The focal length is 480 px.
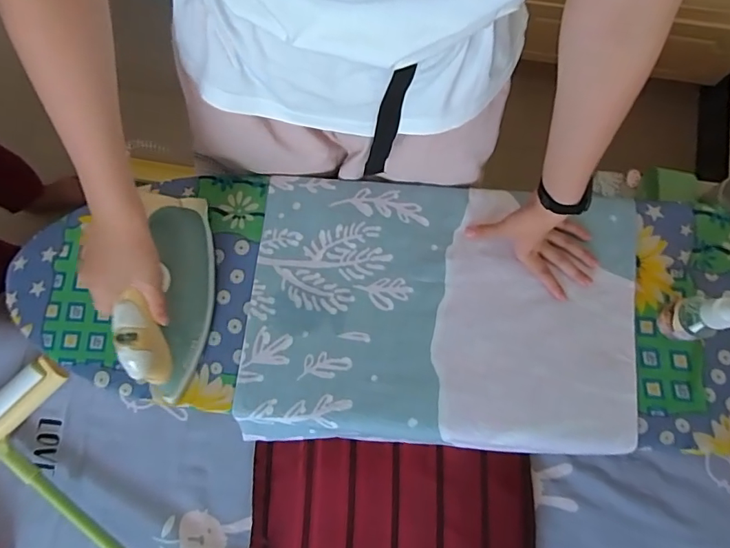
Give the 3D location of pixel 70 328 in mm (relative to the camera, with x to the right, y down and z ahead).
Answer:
(-361, 67, 598)

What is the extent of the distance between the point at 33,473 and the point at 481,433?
67.0 cm

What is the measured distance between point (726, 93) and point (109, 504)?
5.346 ft

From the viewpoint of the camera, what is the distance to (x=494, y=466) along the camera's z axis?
683 mm

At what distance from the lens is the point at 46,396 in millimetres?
774

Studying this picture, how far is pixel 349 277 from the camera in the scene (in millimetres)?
594

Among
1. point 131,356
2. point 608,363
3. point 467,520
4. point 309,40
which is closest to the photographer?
point 309,40

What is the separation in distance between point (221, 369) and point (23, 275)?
285 mm

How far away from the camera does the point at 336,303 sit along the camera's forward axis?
1.923 feet

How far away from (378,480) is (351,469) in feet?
0.138

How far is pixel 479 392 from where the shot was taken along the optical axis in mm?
557

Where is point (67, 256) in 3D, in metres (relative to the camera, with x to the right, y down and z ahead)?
(-0.379, -0.022, 0.620)

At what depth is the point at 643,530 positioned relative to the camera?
2.222 feet

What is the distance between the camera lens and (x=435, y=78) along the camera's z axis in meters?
0.428

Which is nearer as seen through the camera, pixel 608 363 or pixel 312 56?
pixel 312 56

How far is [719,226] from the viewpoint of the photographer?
0.587 meters

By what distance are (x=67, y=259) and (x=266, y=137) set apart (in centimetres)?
31.5

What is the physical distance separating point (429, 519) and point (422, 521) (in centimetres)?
1.0

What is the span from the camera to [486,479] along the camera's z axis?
2.221ft

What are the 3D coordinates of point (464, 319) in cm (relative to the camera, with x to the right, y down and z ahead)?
(12.2, 5.6, 57.8)

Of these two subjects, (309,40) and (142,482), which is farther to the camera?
(142,482)

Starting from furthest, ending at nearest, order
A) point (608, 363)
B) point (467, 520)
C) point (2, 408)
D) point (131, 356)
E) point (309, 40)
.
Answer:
point (2, 408) > point (467, 520) > point (608, 363) > point (131, 356) > point (309, 40)

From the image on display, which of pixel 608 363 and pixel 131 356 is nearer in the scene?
pixel 131 356
